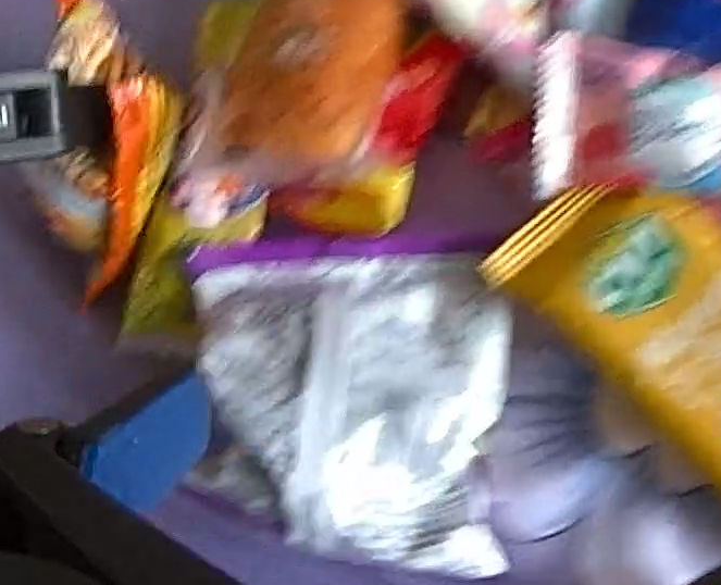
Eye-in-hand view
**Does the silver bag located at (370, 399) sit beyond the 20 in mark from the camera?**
nope

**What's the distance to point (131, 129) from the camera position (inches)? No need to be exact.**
9

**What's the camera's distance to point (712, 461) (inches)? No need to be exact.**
8

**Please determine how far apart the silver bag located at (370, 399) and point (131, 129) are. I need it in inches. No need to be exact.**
4

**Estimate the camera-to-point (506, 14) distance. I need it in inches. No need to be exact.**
9

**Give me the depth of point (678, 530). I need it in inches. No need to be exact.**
8

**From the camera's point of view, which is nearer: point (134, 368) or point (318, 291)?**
point (318, 291)

